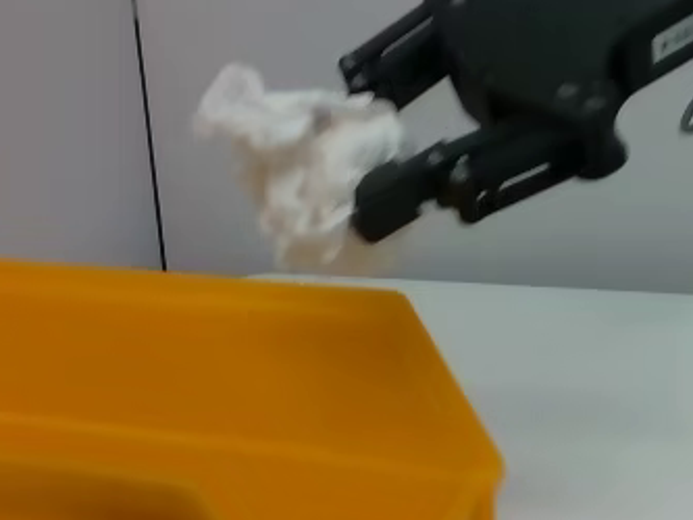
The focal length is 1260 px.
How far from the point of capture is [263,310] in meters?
0.44

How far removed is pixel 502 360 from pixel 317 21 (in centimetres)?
27.1

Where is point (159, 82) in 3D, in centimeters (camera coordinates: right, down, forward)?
(-12.3, -11.8, 85.2)

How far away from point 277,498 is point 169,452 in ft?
0.15

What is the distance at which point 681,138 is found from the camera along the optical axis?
777 millimetres

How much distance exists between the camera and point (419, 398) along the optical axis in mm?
428

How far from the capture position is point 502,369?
2.168 feet

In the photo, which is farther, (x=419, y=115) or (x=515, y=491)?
(x=419, y=115)

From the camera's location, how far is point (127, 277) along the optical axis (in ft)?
1.53

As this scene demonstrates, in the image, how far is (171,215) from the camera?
0.88 meters

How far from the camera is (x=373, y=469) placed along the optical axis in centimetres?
44.0

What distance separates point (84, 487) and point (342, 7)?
534 millimetres

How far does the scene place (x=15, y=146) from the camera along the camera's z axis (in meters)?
0.69

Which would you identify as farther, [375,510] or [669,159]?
[669,159]

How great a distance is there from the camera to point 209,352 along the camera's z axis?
1.500 ft

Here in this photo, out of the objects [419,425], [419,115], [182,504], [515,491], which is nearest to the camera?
[182,504]

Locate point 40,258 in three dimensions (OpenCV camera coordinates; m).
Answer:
(-0.169, -0.001, 0.723)

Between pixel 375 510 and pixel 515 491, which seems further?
pixel 515 491

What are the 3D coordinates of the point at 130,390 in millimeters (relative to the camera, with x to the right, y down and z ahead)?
(-79, 48, 476)

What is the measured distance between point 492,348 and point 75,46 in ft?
0.99

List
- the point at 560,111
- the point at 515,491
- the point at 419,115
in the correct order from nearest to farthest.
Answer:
the point at 560,111 → the point at 515,491 → the point at 419,115

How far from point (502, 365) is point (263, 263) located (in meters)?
0.26

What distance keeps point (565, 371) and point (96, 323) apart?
0.27 meters
